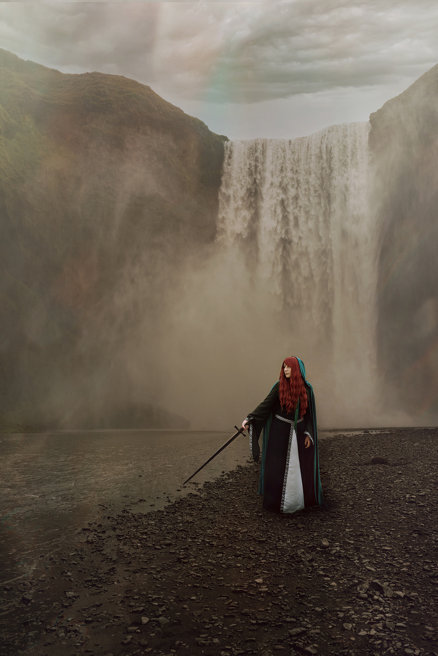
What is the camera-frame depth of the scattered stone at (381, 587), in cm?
418.4
